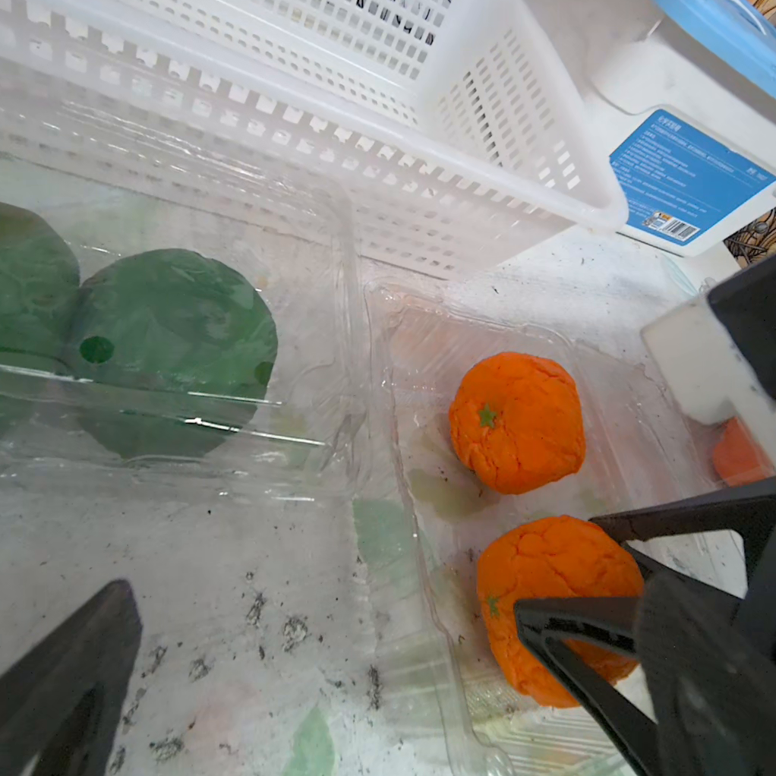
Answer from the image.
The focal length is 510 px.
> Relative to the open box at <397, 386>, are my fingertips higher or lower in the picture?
In the picture, the fingertips appear lower than the open box at <397, 386>.
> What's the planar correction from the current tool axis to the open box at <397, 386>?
Right 1 millimeter, then down 59 millimeters.
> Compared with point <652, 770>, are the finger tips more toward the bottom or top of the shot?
The finger tips are closer to the top edge than point <652, 770>.
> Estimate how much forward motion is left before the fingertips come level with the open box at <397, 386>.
159 millimeters.
